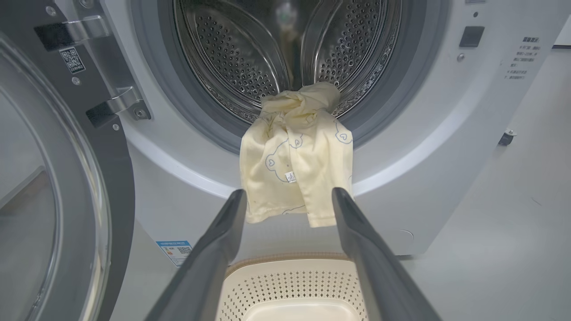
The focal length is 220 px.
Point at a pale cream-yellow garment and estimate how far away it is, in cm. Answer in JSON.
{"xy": [296, 156], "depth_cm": 28.5}
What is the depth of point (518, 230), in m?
0.642
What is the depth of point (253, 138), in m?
0.289
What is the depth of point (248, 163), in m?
0.306
